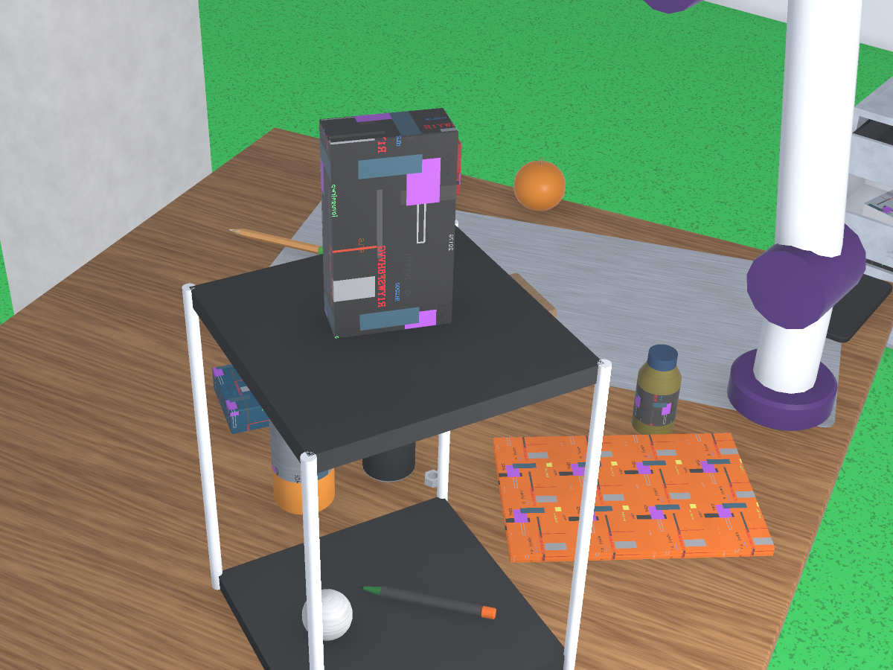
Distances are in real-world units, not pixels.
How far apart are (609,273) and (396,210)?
2.547 feet

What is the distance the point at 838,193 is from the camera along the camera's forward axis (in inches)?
50.34

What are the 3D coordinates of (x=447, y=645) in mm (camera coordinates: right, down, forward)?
(1, 264, 1124)

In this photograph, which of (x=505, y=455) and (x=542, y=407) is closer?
(x=505, y=455)

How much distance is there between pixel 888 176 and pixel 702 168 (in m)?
1.058

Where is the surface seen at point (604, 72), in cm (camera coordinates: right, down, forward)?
(52.6, -87.3, 439.4)

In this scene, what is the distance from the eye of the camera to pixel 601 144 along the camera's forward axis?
12.971ft

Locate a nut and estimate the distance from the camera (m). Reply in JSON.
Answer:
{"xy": [431, 478], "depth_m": 1.325}

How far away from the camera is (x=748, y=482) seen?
1318 millimetres

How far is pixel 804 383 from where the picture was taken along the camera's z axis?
1394mm

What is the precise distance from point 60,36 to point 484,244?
1266mm

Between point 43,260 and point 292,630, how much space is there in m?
1.929

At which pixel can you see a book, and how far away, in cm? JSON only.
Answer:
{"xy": [633, 498], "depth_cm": 129.3}

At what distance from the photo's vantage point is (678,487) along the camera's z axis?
1308 millimetres

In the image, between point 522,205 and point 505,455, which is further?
point 522,205

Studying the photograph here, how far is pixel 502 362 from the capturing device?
3.099ft

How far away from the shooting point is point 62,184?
8.918ft

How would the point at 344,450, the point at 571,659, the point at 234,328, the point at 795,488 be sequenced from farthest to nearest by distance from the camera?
the point at 795,488 > the point at 571,659 > the point at 234,328 > the point at 344,450

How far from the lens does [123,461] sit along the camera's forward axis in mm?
1333
